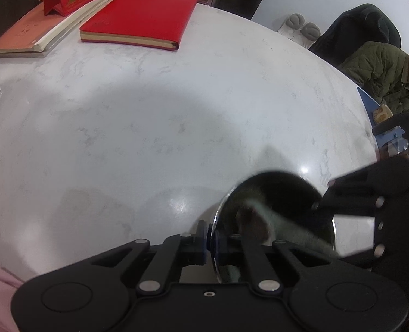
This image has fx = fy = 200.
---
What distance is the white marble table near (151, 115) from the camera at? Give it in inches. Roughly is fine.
The camera is 9 inches from the white marble table near (151, 115).
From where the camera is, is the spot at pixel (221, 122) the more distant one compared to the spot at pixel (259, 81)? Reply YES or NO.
NO.
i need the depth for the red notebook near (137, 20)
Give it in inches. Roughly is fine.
Approximately 10 inches.
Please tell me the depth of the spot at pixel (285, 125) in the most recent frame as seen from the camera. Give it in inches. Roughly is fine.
The camera is 11 inches from the spot at pixel (285, 125) in the most recent frame.
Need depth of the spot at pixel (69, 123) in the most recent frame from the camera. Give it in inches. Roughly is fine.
The spot at pixel (69, 123) in the most recent frame sits about 8 inches away.
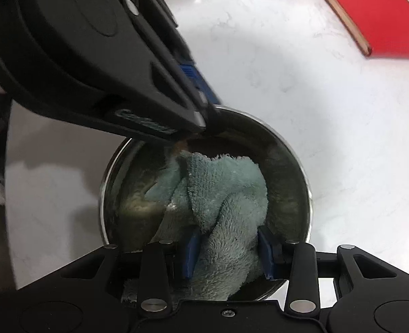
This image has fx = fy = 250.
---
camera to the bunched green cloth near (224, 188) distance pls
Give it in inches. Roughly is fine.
Approximately 5 inches.
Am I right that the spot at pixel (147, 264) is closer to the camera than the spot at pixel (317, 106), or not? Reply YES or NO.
YES.
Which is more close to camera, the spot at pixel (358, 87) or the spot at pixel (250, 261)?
Going with the spot at pixel (250, 261).
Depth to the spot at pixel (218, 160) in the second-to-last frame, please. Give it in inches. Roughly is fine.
Close to 9 inches.
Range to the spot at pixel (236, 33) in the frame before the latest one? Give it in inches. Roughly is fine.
That's 14 inches.
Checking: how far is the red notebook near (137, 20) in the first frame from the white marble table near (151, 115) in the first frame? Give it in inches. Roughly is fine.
8 inches or so.
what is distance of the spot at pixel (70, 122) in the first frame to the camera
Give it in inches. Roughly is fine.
Its depth is about 8 inches.
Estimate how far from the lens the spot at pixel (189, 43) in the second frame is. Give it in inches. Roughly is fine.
Estimated at 8 inches.
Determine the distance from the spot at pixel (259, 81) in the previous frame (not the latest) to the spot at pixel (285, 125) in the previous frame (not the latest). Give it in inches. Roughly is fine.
It's about 3 inches.
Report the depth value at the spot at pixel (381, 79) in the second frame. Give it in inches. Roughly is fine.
Around 9 inches.
